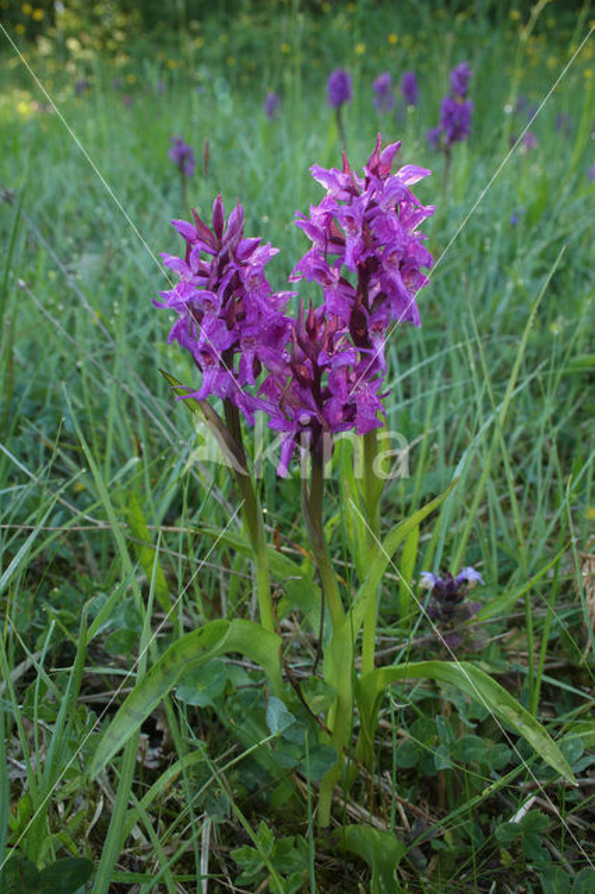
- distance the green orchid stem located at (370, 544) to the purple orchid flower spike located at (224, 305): 11.5 cm
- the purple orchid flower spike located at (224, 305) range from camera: 38.1 cm
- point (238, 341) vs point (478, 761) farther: point (478, 761)
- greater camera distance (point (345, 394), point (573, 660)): point (573, 660)
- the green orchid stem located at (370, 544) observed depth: 42.2 cm
